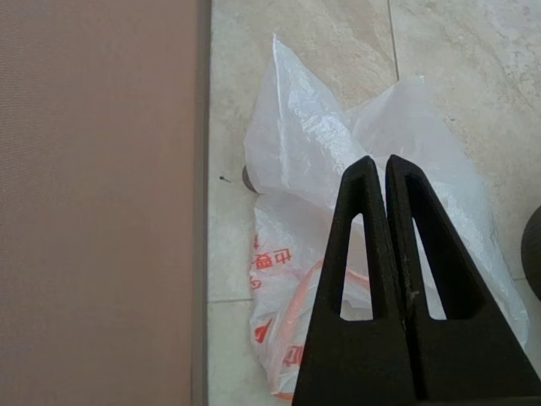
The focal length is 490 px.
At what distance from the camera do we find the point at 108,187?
419 millimetres

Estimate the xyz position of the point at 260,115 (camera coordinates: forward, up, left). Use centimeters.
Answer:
(57.1, 10.2, 1.0)

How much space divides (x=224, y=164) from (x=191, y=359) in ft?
0.93

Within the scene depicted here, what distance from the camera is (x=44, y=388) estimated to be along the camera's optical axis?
12.98 inches

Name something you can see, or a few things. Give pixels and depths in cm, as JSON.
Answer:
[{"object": "limp bag", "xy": [308, 233], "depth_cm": 63.1}]

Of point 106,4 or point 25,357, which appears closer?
point 25,357

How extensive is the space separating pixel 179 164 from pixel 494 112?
1.595 feet

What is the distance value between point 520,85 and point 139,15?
577 mm

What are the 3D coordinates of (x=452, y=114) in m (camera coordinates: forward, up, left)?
(0.735, 0.140, -0.287)

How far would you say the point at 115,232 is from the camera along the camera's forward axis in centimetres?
42.6

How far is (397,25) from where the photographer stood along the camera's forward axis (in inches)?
31.42

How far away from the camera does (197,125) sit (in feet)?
2.28

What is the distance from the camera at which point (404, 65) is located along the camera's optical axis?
0.77m

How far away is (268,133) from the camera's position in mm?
570

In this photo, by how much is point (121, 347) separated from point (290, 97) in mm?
312

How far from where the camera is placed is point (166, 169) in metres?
0.56

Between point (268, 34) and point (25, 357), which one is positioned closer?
point (25, 357)
